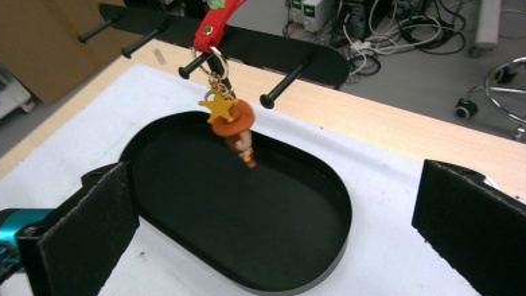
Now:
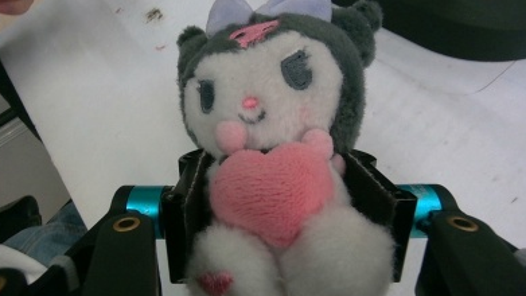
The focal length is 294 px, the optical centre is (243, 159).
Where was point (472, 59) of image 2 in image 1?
out of view
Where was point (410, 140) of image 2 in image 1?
out of view
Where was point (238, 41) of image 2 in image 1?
out of view
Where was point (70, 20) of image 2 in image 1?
out of view
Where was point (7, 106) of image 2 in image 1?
out of view
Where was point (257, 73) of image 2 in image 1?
out of view
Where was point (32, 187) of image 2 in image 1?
out of view
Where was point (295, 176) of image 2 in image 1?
out of view
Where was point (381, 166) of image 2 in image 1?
out of view
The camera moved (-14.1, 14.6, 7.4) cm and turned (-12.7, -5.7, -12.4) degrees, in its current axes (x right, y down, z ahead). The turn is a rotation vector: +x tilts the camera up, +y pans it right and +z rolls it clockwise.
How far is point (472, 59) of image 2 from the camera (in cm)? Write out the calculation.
Same point in image 1: out of view, so can't triangulate
Depth by eye ≈ 21.7 cm
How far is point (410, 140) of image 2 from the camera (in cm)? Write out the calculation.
Same point in image 1: out of view, so can't triangulate
Depth by eye ≈ 20.2 cm
